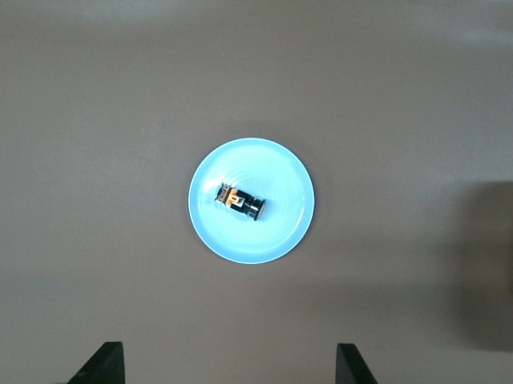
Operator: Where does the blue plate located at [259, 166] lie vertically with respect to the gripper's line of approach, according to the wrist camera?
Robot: 11.9 cm up
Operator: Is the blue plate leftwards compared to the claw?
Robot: No
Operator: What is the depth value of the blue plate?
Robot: 54.1 cm
